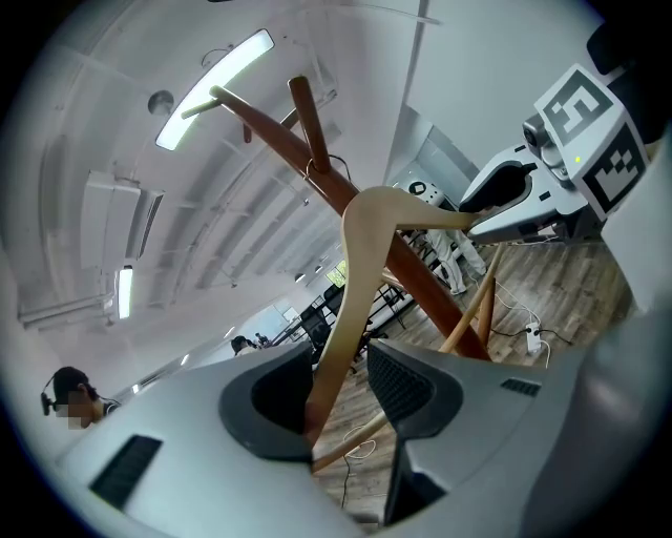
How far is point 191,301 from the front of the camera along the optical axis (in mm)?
2981

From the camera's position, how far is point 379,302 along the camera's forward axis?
9.680 feet

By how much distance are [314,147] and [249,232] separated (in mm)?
3886

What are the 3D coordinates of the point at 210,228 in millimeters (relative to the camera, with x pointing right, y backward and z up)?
(-2132, -2194, 652)

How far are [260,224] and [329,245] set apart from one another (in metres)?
2.273

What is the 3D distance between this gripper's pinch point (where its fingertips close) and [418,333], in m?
2.125

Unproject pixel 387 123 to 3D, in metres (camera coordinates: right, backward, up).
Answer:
(0.771, -1.892, 2.233)

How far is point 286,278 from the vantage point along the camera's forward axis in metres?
4.641

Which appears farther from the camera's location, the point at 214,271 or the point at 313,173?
the point at 214,271

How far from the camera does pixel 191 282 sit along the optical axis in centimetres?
281.1

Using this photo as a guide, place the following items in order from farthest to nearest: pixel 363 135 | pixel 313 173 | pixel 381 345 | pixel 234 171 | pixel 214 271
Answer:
pixel 214 271
pixel 363 135
pixel 234 171
pixel 313 173
pixel 381 345

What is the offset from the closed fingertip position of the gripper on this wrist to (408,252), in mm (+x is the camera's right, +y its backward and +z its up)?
(66, -47, 69)

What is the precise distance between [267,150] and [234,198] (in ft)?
2.906

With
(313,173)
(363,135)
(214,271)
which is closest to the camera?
(313,173)

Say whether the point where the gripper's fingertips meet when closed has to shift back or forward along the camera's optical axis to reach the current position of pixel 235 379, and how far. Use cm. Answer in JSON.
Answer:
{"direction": "back", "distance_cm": 6.6}

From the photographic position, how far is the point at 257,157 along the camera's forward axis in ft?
6.206

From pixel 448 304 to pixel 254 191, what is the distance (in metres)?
3.410

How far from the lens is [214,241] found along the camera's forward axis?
275.6 centimetres

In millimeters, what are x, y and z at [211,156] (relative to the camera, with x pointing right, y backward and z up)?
(-1601, -1438, 1413)

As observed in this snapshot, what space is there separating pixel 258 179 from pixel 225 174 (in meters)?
0.835

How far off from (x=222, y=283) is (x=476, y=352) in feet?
15.412

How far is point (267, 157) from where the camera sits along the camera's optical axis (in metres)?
1.987

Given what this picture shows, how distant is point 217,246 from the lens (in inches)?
115.63

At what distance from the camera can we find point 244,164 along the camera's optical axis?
6.026 feet

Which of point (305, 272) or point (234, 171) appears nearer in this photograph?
point (234, 171)

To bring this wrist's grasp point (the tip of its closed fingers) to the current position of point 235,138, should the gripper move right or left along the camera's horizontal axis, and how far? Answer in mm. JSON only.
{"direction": "left", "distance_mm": 1303}
